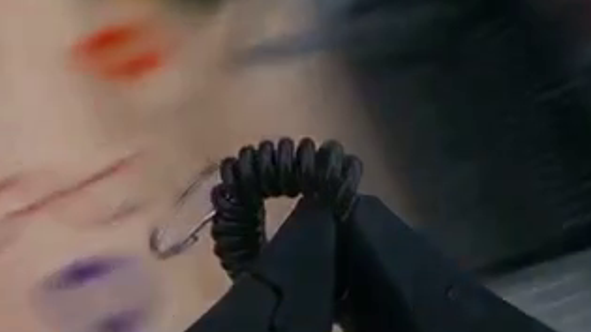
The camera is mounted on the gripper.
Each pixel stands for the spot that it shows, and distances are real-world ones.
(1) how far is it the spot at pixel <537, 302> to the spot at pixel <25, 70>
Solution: 349 millimeters.
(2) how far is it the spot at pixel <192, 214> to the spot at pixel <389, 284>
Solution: 334 millimeters.
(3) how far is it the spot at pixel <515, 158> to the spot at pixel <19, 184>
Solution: 294 millimeters.
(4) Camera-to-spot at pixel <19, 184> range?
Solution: 380 millimeters.
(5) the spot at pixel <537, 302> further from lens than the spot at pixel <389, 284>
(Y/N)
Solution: Y.
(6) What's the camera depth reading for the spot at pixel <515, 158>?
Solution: 314 millimeters.
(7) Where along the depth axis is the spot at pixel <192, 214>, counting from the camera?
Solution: 398 millimeters.
